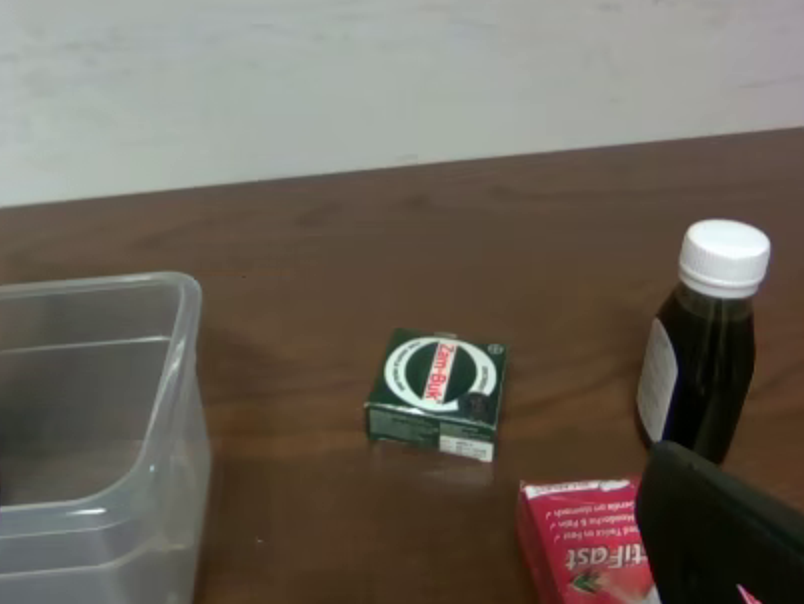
Operator: After a quarter turn to the right, which edge would the white cap at (725, 259) be closer to, the top or bottom?
Robot: Bottom.
Operator: Suppose a robot drags the white cap at (725, 259) a little to the right. Relative to the image, is that away from the centre or toward the centre?
Robot: Away from the centre.
